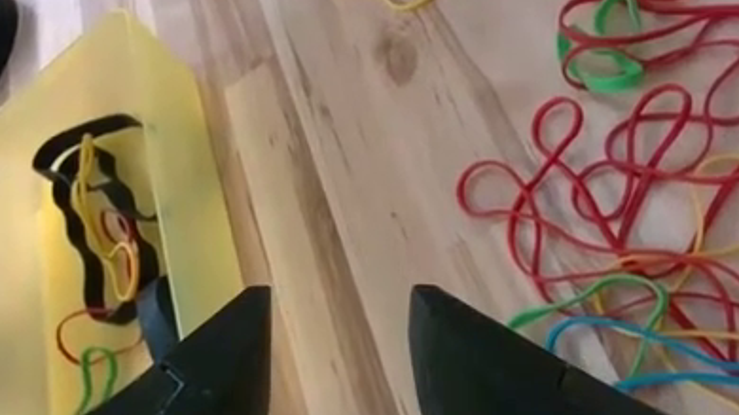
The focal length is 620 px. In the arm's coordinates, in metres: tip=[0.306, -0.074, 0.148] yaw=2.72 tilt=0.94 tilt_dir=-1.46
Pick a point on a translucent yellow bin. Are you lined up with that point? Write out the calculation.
Translucent yellow bin: pixel (12, 385)
Going straight down, the gripper lands at: (567, 404)
Error right in the picture: about -0.322 m
Error up in the picture: about 0.029 m
Picture right, in the arm's axes = (cos(yaw), sin(yaw)) = (cos(2.72), sin(2.72)) = (-0.912, 0.409)
Picture up, in the arm's axes = (-sin(yaw), cos(yaw)) = (-0.409, -0.912)
Move = error right * picture right + error up * picture up = -0.322 * (-0.912, 0.409) + 0.029 * (-0.409, -0.912) = (0.282, -0.158) m
Goal = tip + move = (0.306, -0.074) + (0.282, -0.158) = (0.588, -0.232) m
Length of the move = sqrt(0.282^2 + (-0.158)^2) = 0.323 m
Lined up (within 0.02 m)? 0.323 >= 0.02, so no
